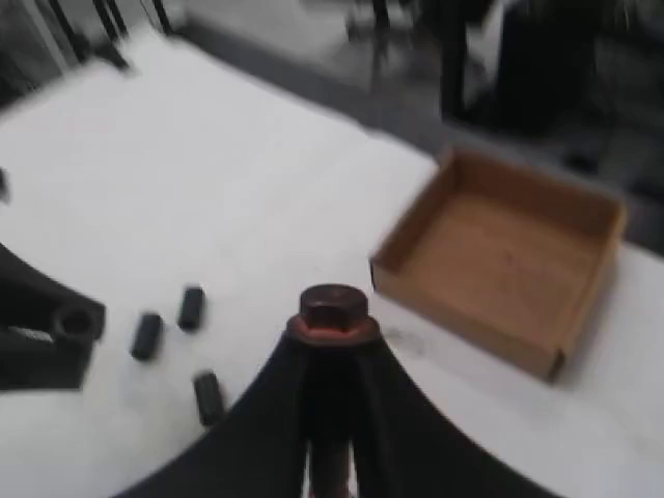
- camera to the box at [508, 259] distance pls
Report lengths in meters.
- Estimated at 0.442 meters.
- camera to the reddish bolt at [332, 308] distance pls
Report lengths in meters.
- Estimated at 0.108 meters.
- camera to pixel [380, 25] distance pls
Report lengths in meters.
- Estimated at 1.880 meters.
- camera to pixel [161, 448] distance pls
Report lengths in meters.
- Estimated at 0.361 meters.
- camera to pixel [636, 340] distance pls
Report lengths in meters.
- Estimated at 0.384 meters.
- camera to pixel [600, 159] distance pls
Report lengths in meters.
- Estimated at 1.608 meters.
